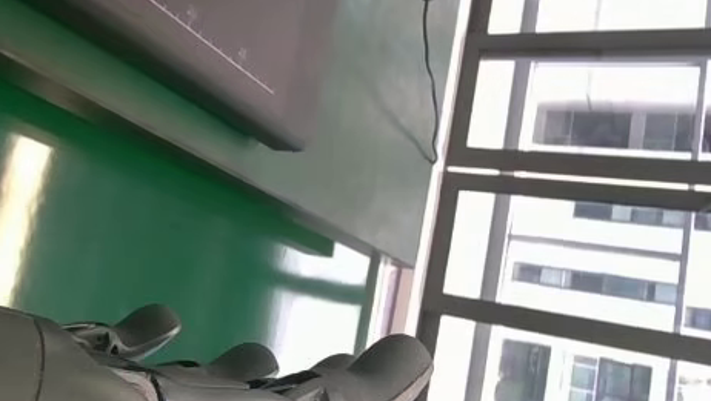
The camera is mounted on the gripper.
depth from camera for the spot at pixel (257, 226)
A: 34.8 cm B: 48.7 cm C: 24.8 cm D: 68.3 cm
B

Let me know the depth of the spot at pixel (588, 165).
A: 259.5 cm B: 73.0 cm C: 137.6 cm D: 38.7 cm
A

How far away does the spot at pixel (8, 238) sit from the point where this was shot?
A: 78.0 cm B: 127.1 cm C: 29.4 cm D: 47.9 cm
C

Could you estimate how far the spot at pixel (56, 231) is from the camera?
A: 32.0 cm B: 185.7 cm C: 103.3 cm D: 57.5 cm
A

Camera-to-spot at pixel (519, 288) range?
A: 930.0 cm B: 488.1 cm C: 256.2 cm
C

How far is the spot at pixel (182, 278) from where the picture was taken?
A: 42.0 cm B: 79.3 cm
A

